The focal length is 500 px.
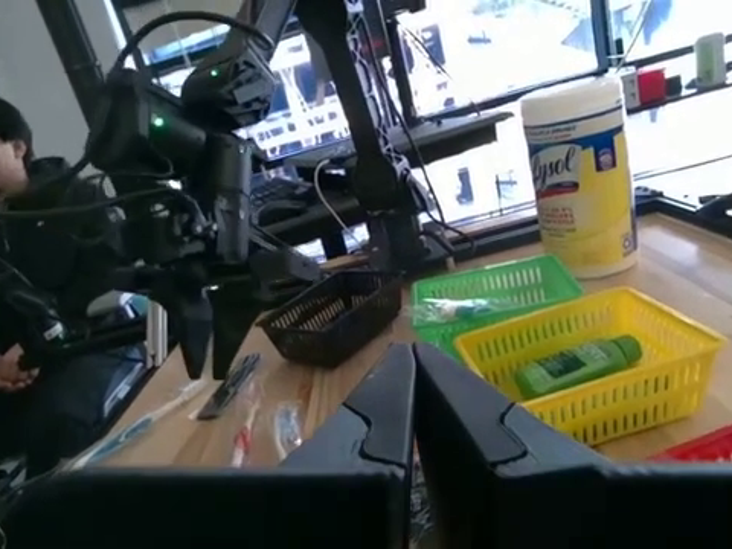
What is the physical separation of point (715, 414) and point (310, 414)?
1.024ft

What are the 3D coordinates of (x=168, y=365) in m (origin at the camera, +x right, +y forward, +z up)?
(-0.257, 0.647, -0.118)

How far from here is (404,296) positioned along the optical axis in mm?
651

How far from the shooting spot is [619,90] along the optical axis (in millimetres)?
501

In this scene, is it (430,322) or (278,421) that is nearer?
(430,322)

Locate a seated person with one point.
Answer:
(44, 252)

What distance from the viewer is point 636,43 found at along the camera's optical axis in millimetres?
3109

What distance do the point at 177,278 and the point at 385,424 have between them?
0.335 metres

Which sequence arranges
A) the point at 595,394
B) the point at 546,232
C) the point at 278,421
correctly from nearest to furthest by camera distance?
the point at 595,394 < the point at 278,421 < the point at 546,232

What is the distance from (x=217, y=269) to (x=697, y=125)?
361.4 cm

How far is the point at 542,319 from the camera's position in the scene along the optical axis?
1.302 feet

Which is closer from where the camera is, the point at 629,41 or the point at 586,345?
the point at 586,345

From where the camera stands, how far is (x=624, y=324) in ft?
1.302

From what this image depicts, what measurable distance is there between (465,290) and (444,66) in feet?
10.251

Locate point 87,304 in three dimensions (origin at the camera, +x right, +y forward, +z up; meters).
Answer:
(-0.469, 0.837, -0.050)

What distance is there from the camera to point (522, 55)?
3.220m

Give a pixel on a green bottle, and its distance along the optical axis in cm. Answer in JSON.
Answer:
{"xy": [575, 366], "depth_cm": 36.8}

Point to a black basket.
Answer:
(330, 311)

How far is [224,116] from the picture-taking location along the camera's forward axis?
1.370 feet

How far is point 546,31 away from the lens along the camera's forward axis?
10.387ft
